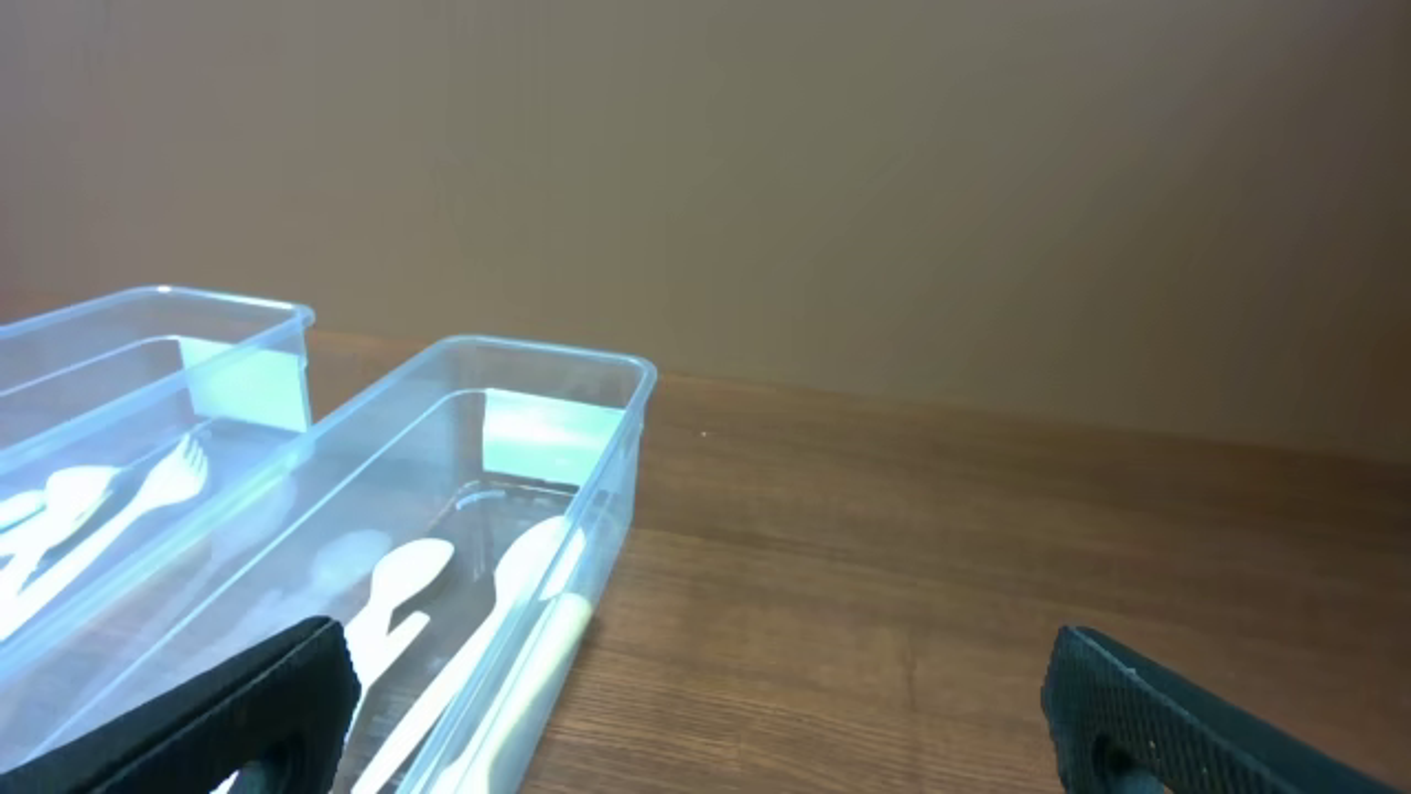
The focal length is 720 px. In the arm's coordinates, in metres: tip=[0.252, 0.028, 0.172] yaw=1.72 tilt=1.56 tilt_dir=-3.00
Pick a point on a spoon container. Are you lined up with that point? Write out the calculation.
Spoon container: at (499, 585)
Spot straight below the gripper: below the picture
Offset right in the picture ≈ -0.088 m
Offset up in the picture ≈ 0.216 m
Picture right, in the arm's axes = (cos(yaw), sin(yaw)) = (cos(1.72), sin(1.72)) = (-0.149, 0.989)
Picture up, in the arm's axes = (-sin(yaw), cos(yaw)) = (-0.989, -0.149)
Move = offset right × picture right + offset up × picture up = -0.088 × (-0.149, 0.989) + 0.216 × (-0.989, -0.149) = (-0.201, -0.119) m
Goal = tip + move = (0.252, 0.028) + (-0.201, -0.119) = (0.051, -0.091) m
Distance to move = √((-0.201)² + (-0.119)²) = 0.234 m
Lined up (within 0.02 m)? 0.234 ≥ 0.02, so no
